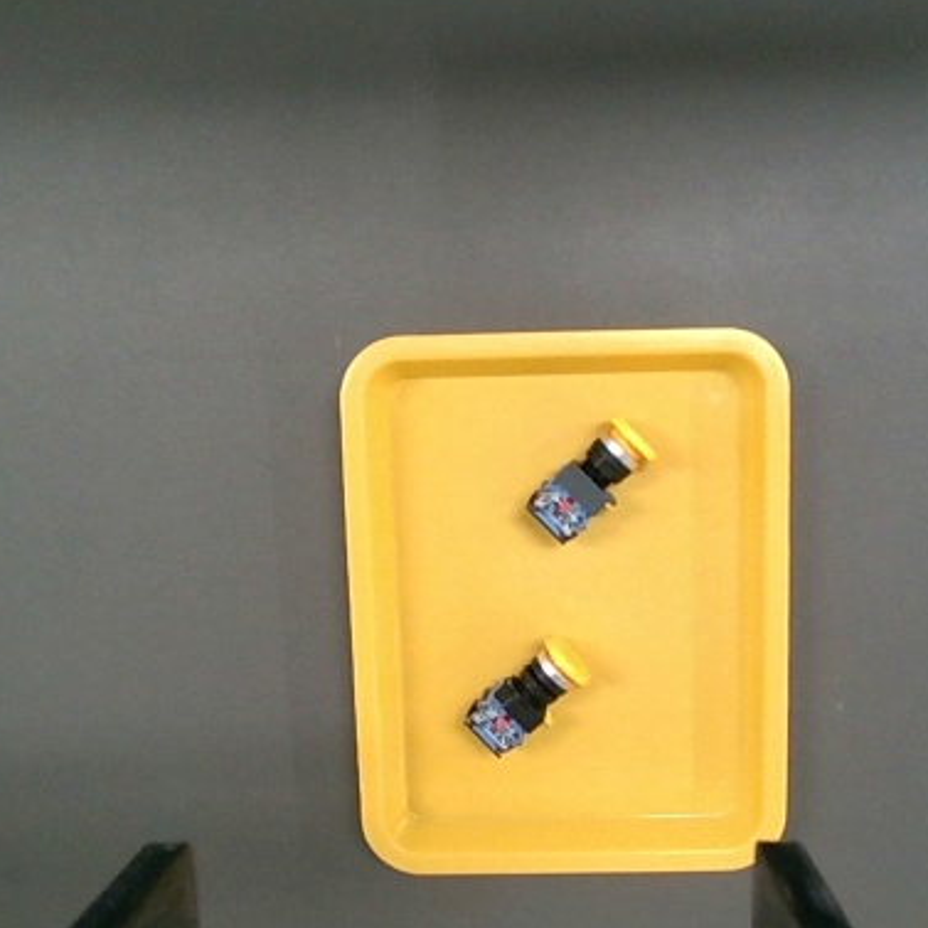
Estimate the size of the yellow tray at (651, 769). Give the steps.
Real size ≈ 33.2 cm
Edges: (564, 332), (573, 871)
Size in pixels = √((573 - 564)² + (871 - 332)²) = 539 px
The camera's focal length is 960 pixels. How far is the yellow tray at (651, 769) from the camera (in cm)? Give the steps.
Distance = focal length · real size / size in pixels = 960 · 33.2 / 539 = 59.1 cm
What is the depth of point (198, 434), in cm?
60.2
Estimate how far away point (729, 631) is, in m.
0.602
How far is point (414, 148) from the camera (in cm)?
57.8
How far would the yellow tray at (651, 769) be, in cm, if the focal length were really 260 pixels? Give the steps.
Distance = focal length · real size / size in pixels = 260 · 33.2 / 539 = 16.0 cm
